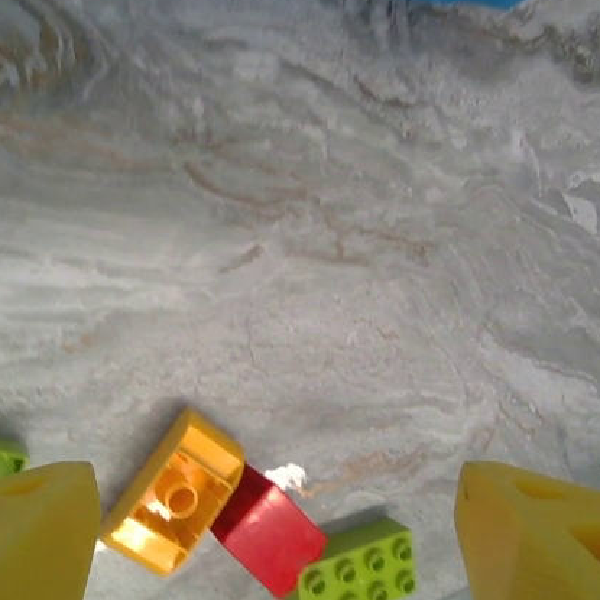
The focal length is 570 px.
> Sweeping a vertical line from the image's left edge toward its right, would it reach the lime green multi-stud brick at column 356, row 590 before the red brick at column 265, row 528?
no
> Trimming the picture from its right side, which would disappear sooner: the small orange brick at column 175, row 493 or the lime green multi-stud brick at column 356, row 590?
the lime green multi-stud brick
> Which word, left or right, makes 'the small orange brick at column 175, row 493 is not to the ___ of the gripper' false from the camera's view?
left
